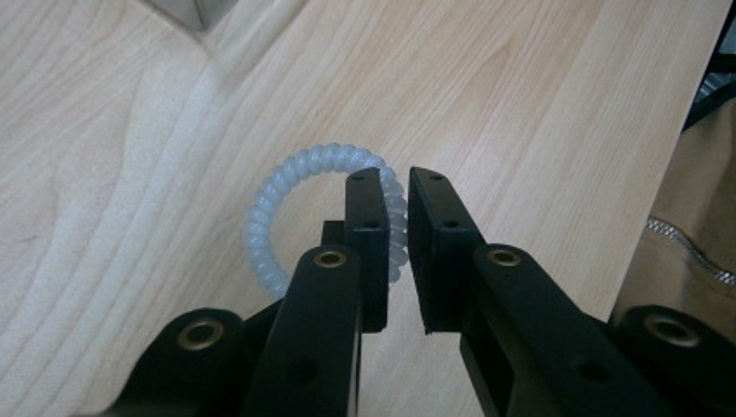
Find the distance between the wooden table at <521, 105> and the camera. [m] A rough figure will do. 0.21 meters
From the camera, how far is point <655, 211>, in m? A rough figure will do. 0.22 meters
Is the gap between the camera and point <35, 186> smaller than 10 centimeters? No
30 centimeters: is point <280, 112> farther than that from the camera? No
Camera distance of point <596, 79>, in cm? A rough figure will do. 22 centimeters
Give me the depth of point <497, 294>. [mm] 66 millimeters
